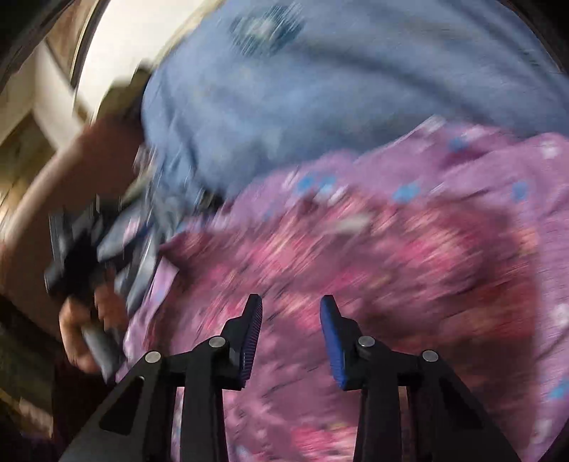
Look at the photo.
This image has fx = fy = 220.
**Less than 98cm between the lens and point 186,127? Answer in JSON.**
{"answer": true}

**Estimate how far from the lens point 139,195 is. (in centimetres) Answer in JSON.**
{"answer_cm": 56.6}

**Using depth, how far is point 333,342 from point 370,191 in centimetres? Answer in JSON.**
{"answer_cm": 20.9}

